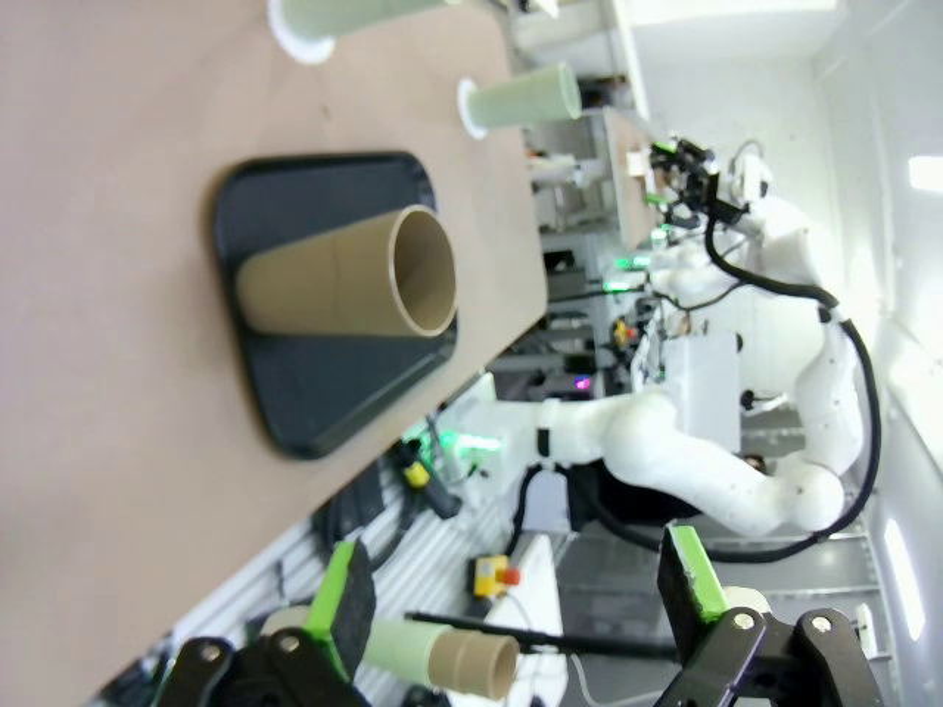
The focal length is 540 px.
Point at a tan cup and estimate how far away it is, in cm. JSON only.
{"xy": [374, 276], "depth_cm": 31.5}
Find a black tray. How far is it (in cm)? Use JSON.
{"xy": [321, 386], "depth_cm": 48.0}
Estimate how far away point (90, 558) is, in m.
0.268
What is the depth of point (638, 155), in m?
2.374
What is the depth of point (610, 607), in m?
3.518
